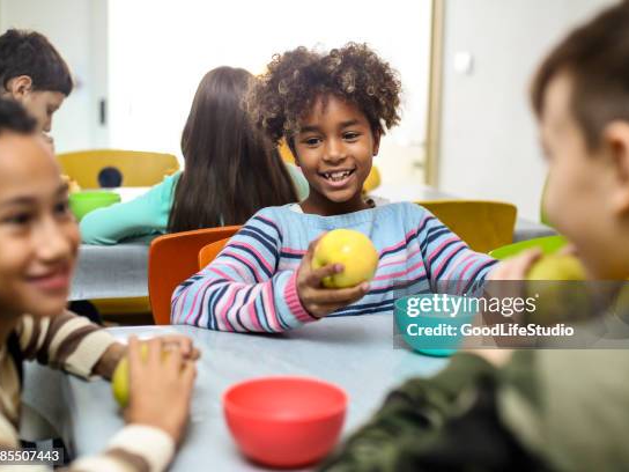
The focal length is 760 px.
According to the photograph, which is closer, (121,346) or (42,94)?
(121,346)

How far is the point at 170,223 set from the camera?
2124 millimetres

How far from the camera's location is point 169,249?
1.67 metres

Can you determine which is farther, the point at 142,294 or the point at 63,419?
the point at 142,294

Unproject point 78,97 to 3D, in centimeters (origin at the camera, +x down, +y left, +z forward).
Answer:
(-84, 143, 463)

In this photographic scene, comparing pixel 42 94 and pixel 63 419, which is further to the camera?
pixel 42 94

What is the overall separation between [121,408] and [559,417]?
56 centimetres

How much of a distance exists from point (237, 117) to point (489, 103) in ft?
8.80

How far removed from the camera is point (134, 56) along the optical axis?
455 cm

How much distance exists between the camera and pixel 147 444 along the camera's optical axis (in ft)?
2.40

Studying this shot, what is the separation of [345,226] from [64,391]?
707mm

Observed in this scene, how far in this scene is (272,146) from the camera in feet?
6.60

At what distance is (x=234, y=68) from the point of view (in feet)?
7.37

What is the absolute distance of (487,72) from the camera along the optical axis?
14.7ft

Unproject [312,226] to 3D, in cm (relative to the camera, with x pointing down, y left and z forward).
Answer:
(-2, 0, 151)

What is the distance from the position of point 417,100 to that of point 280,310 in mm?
3999

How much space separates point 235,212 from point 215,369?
3.48ft

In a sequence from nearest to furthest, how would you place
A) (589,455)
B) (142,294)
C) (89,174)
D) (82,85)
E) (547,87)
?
(589,455), (547,87), (142,294), (89,174), (82,85)

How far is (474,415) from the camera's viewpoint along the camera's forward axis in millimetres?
509

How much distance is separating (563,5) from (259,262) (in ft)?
9.96

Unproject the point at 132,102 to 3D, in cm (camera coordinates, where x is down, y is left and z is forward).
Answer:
(-81, 110, 462)

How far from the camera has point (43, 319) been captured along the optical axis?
101 cm

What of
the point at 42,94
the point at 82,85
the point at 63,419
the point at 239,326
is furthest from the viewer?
the point at 82,85
